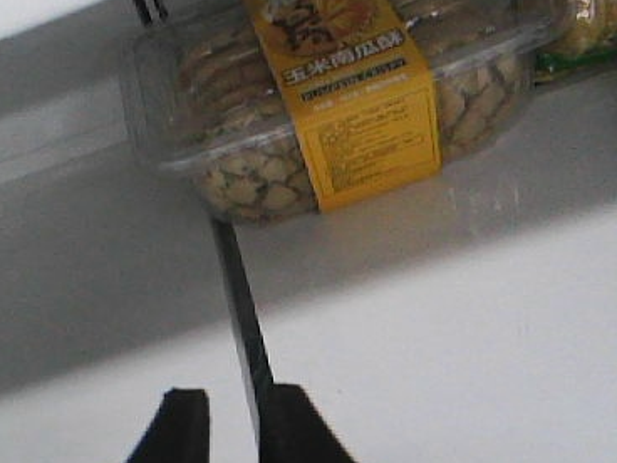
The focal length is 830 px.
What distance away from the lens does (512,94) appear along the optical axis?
18.54 inches

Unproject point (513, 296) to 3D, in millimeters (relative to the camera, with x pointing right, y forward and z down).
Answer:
(102, 426, 33)

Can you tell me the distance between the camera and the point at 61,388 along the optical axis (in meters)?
0.45

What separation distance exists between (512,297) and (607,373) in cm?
5.9

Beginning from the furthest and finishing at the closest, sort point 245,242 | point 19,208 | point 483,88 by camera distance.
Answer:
point 19,208 > point 245,242 > point 483,88

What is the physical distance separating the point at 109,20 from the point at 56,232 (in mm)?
146

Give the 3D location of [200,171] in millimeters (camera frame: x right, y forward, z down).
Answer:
(-59, 451, -33)

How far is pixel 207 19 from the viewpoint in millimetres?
513

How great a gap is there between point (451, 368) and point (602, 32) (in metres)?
0.23

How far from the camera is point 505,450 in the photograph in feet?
1.22

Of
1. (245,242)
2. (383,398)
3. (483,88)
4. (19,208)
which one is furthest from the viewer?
(19,208)

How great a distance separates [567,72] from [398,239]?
6.14 inches

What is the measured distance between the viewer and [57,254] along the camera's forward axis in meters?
0.53

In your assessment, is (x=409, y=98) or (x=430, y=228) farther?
(x=430, y=228)

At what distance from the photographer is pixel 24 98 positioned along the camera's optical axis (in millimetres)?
558

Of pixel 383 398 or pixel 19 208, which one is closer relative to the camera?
pixel 383 398

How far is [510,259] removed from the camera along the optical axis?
1.450ft

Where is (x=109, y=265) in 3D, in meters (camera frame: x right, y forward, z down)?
(-0.126, 0.514, 0.022)

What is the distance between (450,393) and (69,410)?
0.665 ft

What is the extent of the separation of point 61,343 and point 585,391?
28.5 cm

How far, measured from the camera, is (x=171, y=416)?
10.4cm

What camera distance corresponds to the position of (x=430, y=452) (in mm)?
380

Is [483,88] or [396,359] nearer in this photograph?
[396,359]
